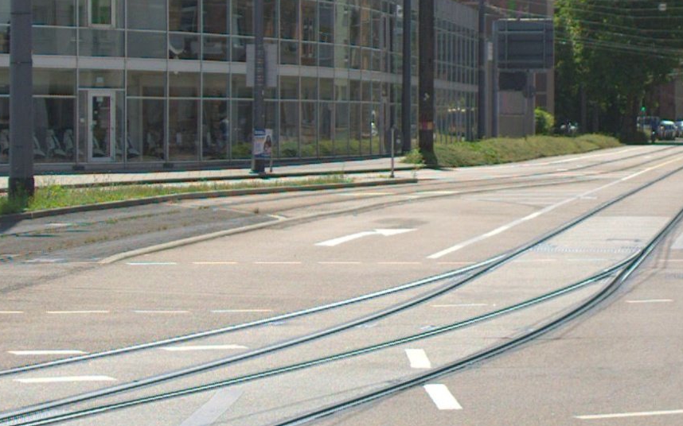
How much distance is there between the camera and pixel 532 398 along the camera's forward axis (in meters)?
15.1

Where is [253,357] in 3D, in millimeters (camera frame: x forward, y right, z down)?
(17825, -574, 937)

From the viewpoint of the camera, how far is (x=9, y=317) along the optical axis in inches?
804

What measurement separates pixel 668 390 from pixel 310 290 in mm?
9677

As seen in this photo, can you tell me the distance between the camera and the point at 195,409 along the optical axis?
1433cm

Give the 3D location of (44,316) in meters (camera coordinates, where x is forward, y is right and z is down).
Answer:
(20.55, -2.24, 0.78)

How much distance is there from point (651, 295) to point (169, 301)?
4.54m

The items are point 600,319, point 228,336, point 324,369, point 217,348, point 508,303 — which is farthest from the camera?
point 508,303

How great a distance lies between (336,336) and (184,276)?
6437 mm

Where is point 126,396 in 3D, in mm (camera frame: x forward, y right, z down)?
(15140, -1191, 1020)

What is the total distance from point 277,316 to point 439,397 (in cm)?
617

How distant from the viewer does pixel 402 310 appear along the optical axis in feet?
72.9

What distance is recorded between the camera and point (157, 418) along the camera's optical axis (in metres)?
13.9

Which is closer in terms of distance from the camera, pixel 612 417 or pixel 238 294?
pixel 612 417

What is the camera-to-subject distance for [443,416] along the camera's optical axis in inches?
562

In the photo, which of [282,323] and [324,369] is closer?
[324,369]

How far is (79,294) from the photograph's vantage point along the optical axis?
2334 cm

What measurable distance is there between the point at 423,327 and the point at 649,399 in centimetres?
562

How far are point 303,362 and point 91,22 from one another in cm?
6212

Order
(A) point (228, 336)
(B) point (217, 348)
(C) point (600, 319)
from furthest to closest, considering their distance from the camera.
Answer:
1. (C) point (600, 319)
2. (A) point (228, 336)
3. (B) point (217, 348)

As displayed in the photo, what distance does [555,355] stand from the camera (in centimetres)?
1824

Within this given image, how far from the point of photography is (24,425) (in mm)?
13337

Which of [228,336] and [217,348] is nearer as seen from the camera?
[217,348]
